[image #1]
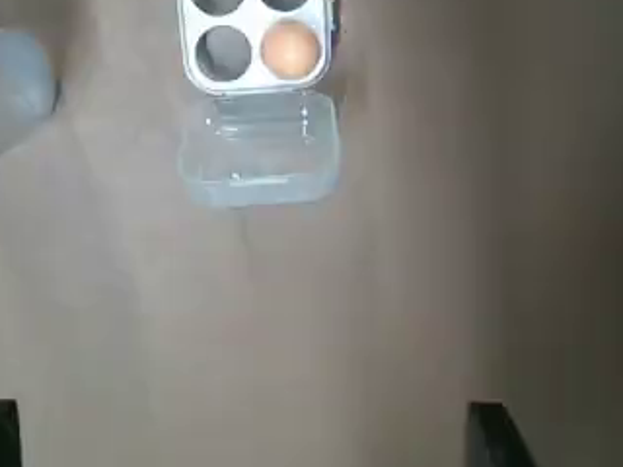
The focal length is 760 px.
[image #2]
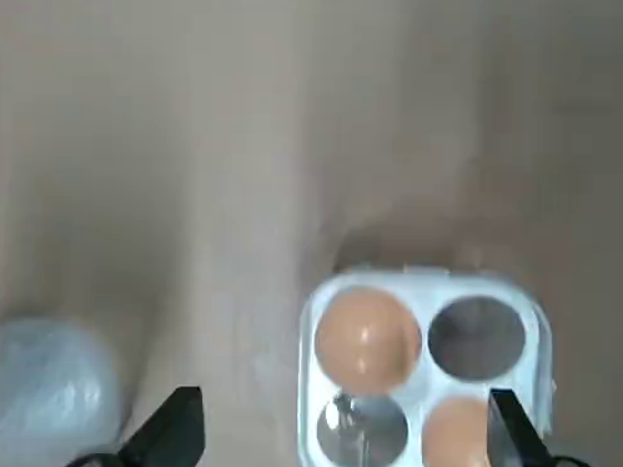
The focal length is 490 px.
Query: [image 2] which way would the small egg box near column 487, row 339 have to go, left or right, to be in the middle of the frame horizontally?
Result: left
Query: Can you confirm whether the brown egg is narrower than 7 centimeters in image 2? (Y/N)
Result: Y
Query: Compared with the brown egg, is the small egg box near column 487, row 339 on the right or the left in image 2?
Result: right
